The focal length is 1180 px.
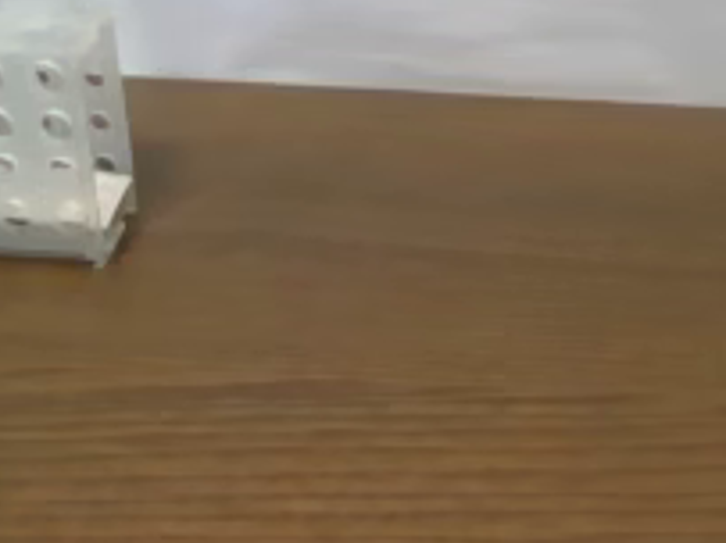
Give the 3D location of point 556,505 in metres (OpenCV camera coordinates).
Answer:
(0.060, 0.072, 0.355)

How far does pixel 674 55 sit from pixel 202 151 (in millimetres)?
246

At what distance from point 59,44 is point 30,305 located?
9.7cm

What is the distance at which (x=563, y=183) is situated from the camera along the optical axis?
0.539 m

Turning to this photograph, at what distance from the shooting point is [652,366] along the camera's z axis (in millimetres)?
417

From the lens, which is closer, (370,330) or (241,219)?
(370,330)

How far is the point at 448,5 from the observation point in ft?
1.978

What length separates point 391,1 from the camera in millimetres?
607

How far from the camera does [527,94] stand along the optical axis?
2.042 feet

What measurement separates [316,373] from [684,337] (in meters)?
0.139

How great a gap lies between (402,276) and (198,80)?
0.721ft

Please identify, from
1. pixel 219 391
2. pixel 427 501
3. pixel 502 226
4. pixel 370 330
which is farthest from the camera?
pixel 502 226

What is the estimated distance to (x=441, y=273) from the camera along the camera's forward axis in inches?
18.57

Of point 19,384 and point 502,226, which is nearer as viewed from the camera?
point 19,384

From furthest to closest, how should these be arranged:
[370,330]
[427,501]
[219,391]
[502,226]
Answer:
[502,226] > [370,330] > [219,391] > [427,501]

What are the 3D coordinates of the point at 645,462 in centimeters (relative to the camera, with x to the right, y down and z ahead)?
(9.2, 6.2, 37.2)

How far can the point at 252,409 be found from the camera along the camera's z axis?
1.314ft

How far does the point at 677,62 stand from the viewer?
0.602 meters

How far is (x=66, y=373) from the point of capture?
418 millimetres

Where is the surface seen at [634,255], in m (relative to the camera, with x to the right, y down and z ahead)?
(0.115, -0.007, 0.484)

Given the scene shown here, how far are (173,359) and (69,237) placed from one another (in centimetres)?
8.4

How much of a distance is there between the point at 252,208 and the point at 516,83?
18.0 cm
